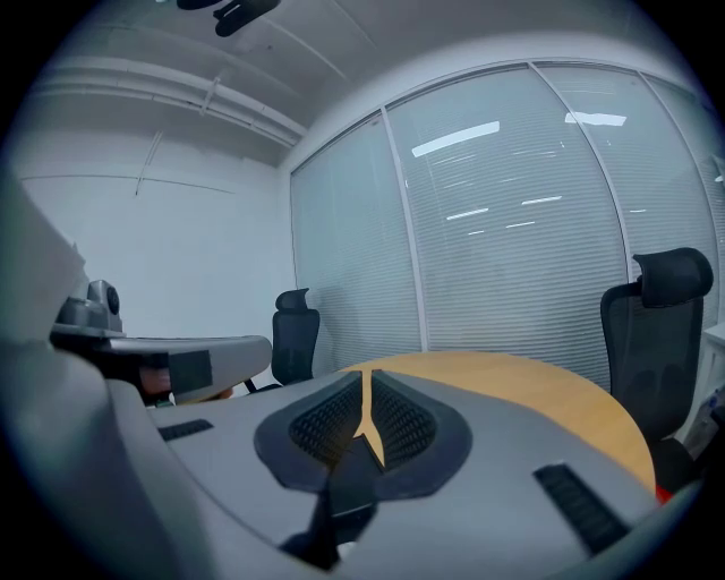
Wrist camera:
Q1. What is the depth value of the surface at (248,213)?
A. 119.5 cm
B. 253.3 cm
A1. A.

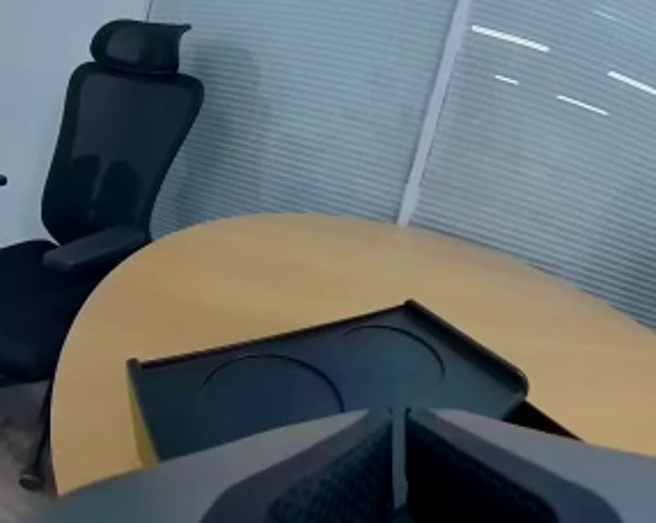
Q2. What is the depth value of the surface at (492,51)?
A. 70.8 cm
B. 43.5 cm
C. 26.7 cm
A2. A.

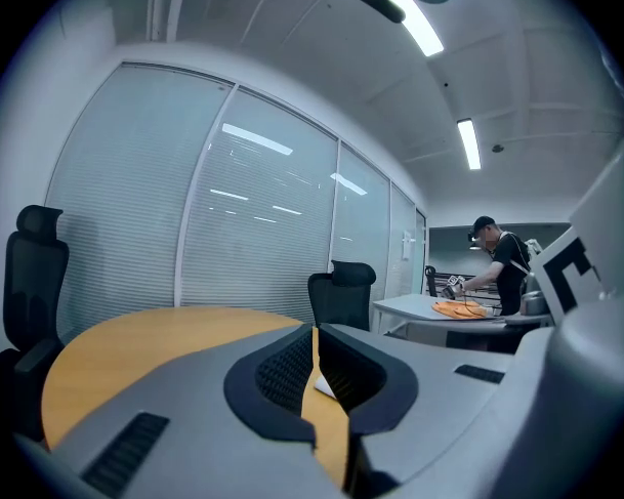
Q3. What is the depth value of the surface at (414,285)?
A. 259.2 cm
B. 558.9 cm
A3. A.

